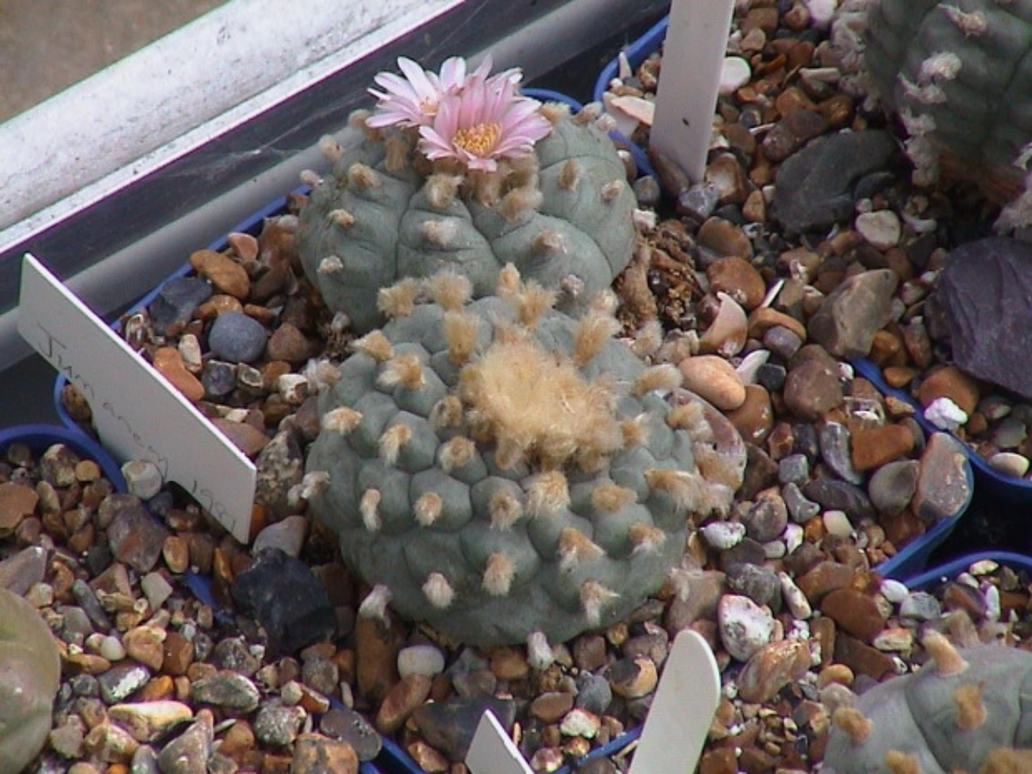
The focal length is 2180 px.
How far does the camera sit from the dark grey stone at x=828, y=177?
roughly 46.2 cm
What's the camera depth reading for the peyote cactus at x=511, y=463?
roughly 36.2 cm
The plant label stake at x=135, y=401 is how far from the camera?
roughly 39.5 cm
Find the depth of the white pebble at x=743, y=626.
roughly 39.4 cm
